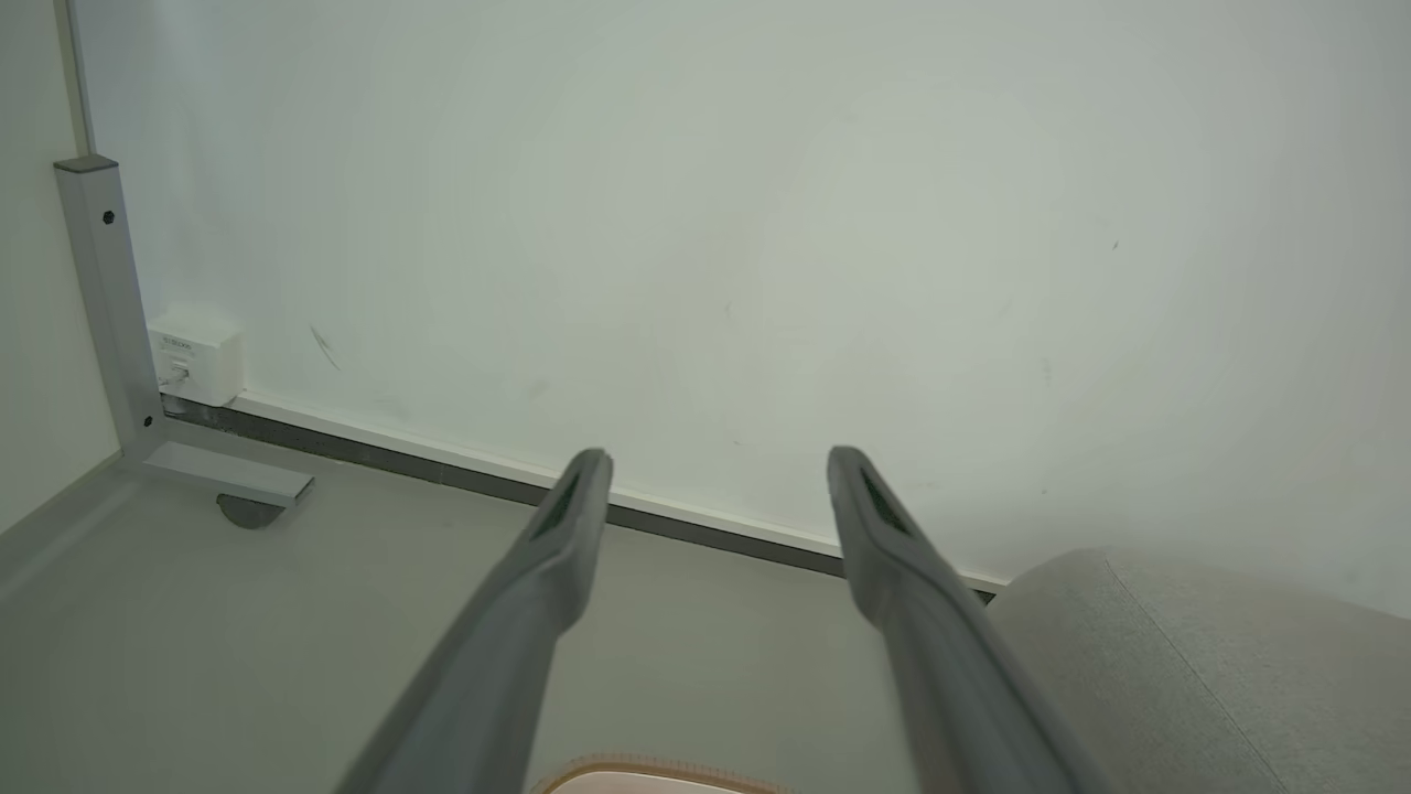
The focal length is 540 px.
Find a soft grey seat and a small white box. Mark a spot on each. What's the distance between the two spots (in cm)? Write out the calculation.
Soft grey seat: pixel (1191, 674), depth ≈ 44.2 cm
Small white box: pixel (196, 355), depth ≈ 60.9 cm
Difference in the image plane ≈ 106.3 cm
Depth difference = 60.9 − 44.2 = 16.7 cm
Total distance = √(difference in the image plane² + depth difference²) = √(106.3² + 16.7²) = 107.6 cm
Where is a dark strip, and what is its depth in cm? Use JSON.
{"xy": [441, 469], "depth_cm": 75.2}
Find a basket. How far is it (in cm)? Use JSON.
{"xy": [650, 763], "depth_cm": 41.7}
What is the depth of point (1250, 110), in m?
0.534
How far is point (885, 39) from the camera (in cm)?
50.7
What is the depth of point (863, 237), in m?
0.606
